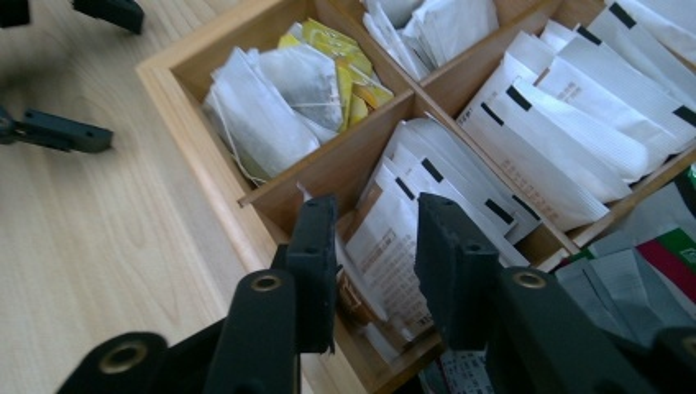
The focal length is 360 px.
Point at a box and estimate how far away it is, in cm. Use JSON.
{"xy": [255, 209], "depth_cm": 11.5}
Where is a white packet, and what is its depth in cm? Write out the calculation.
Position in the image: (563, 201)
Opposite edges: (466, 119), (588, 222)
Size in the image = √((588 − 466)² + (222 − 119)²) = 160 px
Actual size ≈ 4.8 cm
Depth = focal length × actual size ÷ size in the image = 360 × 4.8 ÷ 160 = 10.8 cm
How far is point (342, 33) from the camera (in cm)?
13.7
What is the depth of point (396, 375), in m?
0.10
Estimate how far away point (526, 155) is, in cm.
11.0
